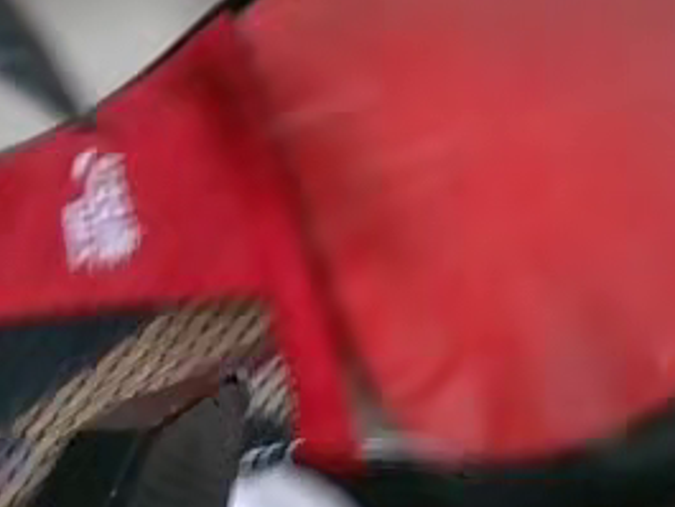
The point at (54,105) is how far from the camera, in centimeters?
18.4
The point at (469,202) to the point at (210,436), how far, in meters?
0.126
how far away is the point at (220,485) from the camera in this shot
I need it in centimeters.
9.6
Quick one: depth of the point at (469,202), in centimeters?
20.9
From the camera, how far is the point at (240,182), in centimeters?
22.2
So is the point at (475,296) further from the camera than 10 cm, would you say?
Yes.
